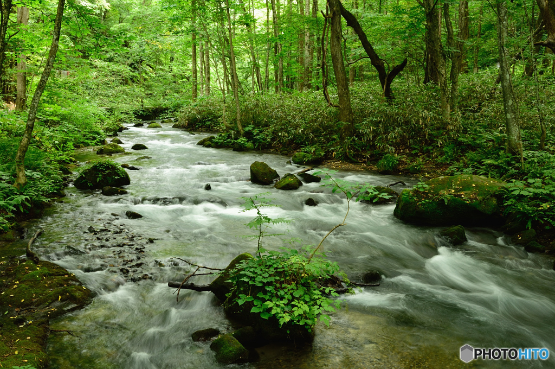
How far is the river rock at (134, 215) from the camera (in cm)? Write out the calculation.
Endpoints: (125, 212), (142, 216)
True size ≈ 37.8 cm
Size in pixels = √((142 − 125)² + (216 − 212)²) = 17 px
Focal length ≈ 320 px
Depth = focal length × true size / size in pixels = 320 × 37.8 / 17 = 711.5 cm
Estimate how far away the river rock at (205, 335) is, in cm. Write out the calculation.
Endpoints: (191, 337), (219, 331)
True size ≈ 32.7 cm
Size in pixels = √((219 − 191)² + (337 − 331)²) = 29 px
Depth = focal length × true size / size in pixels = 320 × 32.7 / 29 = 360.8 cm
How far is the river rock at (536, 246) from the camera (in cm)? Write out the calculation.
Endpoints: (524, 246), (545, 247)
True size ≈ 35.7 cm
Size in pixels = √((545 − 524)² + (247 − 246)²) = 21 px
Depth = focal length × true size / size in pixels = 320 × 35.7 / 21 = 544.0 cm
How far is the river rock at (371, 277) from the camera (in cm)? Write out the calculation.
Endpoints: (362, 277), (381, 277)
True size ≈ 29.3 cm
Size in pixels = 381 − 362 = 19 px
Depth = focal length × true size / size in pixels = 320 × 29.3 / 19 = 493.5 cm
